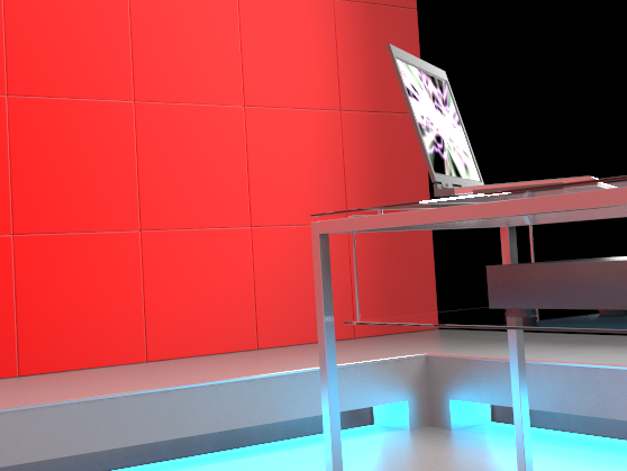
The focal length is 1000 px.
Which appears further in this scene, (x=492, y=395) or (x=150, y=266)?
(x=150, y=266)

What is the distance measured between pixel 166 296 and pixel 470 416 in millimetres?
1221

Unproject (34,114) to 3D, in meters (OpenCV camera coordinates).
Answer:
(-1.01, -0.44, 3.56)

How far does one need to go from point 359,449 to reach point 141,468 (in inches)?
26.8

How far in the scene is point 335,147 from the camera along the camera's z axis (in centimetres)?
436

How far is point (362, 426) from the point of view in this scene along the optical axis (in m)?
3.59

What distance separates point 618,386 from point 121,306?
5.90 ft

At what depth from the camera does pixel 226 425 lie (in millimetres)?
3044

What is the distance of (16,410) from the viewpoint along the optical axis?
2665 millimetres

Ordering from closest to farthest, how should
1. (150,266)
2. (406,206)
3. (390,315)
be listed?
(406,206) < (150,266) < (390,315)

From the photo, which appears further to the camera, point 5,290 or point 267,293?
point 267,293

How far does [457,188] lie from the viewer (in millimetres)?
1716

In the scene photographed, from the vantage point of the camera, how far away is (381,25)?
179 inches

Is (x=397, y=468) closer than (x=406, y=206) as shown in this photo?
No

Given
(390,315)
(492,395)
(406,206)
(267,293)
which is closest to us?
(406,206)

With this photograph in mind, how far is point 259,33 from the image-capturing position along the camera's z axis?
4.15 m

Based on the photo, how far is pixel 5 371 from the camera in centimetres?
345

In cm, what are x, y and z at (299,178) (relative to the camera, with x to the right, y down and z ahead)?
(-6, -24, 423)

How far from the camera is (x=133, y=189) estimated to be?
378 centimetres

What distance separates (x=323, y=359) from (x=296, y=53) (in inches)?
99.5

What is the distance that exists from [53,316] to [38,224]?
34 cm

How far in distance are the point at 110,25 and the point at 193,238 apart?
0.89 metres

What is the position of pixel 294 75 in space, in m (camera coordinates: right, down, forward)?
(-0.08, -0.68, 4.25)
